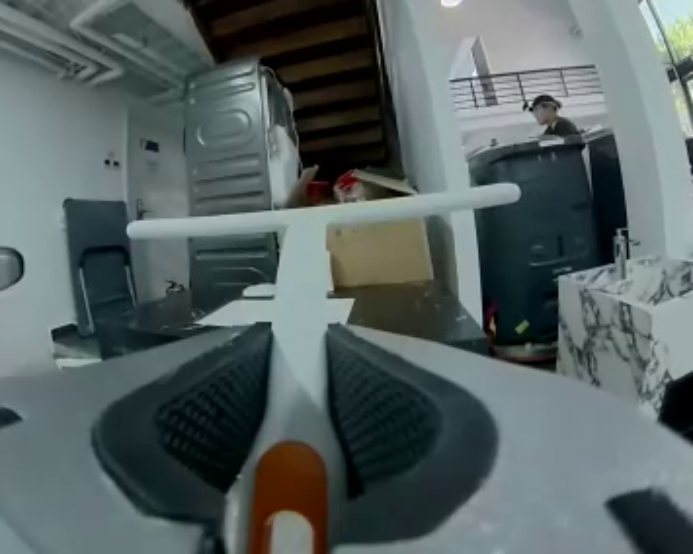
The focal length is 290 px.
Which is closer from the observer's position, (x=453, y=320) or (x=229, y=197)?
(x=453, y=320)

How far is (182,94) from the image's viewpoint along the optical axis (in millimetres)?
2662

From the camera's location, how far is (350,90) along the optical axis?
2.141 m

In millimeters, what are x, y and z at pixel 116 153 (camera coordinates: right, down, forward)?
(-2256, -1082, 2158)

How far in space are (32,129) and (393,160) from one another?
3.283 meters

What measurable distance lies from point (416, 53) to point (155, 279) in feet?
9.970

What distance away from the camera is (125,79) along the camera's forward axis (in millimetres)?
2056

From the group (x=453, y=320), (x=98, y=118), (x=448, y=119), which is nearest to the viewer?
(x=453, y=320)

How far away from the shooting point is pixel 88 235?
1831 millimetres

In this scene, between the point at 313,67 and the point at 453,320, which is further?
the point at 313,67

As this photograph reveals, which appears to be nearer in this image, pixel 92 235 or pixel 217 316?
pixel 217 316

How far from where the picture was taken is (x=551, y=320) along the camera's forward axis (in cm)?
131.4

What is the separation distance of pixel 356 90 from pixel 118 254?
2558mm

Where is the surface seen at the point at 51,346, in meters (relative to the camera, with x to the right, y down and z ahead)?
(-2.152, 0.716, 1.667)

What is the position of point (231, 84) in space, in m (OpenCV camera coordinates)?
(-0.585, -0.966, 1.205)

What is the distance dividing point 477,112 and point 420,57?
487.1 centimetres

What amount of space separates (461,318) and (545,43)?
6099 millimetres

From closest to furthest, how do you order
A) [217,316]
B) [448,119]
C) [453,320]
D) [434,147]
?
[453,320], [217,316], [448,119], [434,147]

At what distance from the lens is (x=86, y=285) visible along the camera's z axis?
183.4cm

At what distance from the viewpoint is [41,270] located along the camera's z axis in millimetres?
1570

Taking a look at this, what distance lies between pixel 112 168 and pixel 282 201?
2139 mm

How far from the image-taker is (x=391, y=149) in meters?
2.703

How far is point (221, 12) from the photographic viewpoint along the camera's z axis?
1404mm
